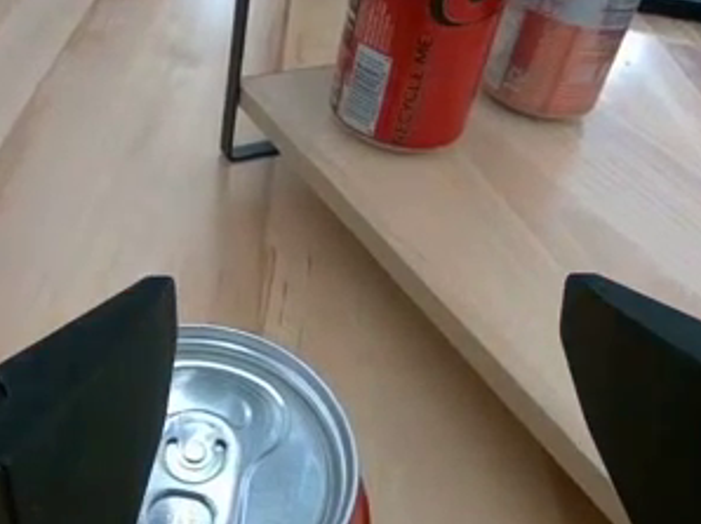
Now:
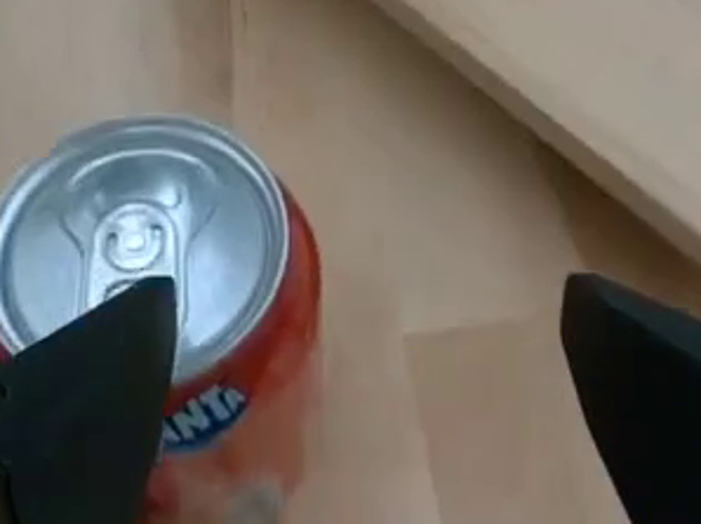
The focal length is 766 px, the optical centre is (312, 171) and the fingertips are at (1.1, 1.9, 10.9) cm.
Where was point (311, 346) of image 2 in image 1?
out of view
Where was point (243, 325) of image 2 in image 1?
out of view
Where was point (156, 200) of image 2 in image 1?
[224, 416]
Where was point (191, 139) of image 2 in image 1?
[266, 365]
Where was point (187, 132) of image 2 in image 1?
[263, 357]
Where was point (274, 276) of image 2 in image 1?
out of view
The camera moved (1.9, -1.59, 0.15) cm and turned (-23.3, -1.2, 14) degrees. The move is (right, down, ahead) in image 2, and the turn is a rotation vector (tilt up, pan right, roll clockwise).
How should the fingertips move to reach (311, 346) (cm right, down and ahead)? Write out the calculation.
In image 1: out of view, so can't triangulate
Estimated depth ≈ 15.0 cm
Right of the camera = (x − centre x) × depth ÷ focal length = (311 − 312) × 15.0 ÷ 766 = 0.0 cm
Down from the camera = (y − centre y) × depth ÷ focal length = (346 − 171) × 15.0 ÷ 766 = 3.4 cm
Offset = (right, down, depth) − fingertips = (0.0, 3.4, 15.0) − (1.1, 1.9, 10.9) = (-1.1, 1.5, 4.1) cm
Would the fingertips close on that exact spot? no
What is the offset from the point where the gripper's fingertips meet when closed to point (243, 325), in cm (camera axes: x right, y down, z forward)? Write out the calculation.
In image 1: out of view, so can't triangulate
Estimated depth ≈ 12.7 cm
Right of the camera = (x − centre x) × depth ÷ focal length = (243 − 312) × 12.7 ÷ 766 = -1.1 cm
Down from the camera = (y − centre y) × depth ÷ focal length = (325 − 171) × 12.7 ÷ 766 = 2.6 cm
Offset = (right, down, depth) − fingertips = (-1.1, 2.6, 12.7) − (1.1, 1.9, 10.9) = (-2.2, 0.7, 1.8) cm
Would the fingertips close on that exact spot? maybe
